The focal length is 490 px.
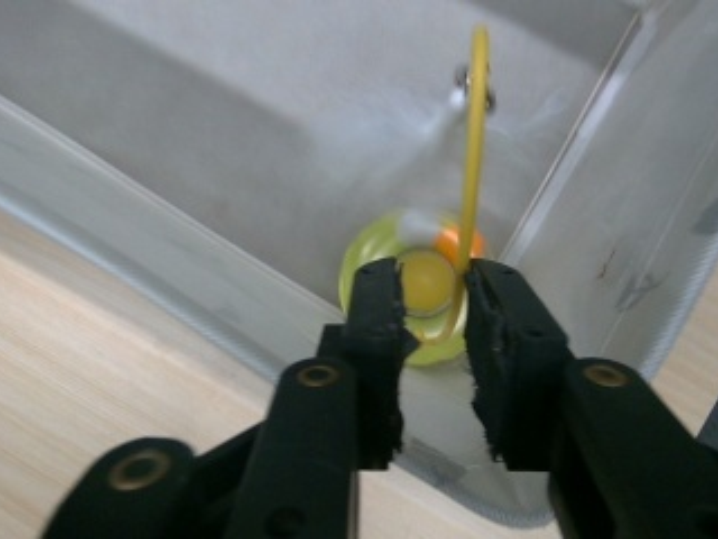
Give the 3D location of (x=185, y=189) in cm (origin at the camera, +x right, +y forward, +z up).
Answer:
(-11.4, 32.9, 5.3)

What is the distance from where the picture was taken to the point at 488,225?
0.310 m

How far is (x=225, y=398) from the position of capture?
1.080 ft

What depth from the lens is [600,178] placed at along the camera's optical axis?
23.5cm

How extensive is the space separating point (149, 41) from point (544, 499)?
13.93 inches

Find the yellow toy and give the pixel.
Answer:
(420, 284)

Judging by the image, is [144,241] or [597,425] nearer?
[597,425]

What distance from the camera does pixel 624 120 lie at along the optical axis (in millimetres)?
248

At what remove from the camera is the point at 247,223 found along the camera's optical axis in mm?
325

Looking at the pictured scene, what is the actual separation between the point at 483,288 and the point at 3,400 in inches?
14.60

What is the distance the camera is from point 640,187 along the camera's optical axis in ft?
0.578

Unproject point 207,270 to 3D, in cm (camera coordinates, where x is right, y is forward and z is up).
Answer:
(-6.3, 20.9, 0.0)

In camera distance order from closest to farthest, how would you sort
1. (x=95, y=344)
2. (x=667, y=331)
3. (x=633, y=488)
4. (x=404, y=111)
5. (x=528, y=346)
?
(x=633, y=488)
(x=528, y=346)
(x=667, y=331)
(x=404, y=111)
(x=95, y=344)

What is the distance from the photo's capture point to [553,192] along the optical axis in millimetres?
301

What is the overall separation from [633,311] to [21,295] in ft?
1.226

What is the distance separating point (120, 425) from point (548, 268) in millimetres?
293

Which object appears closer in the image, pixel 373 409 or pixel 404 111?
pixel 373 409

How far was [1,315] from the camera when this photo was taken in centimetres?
34.7
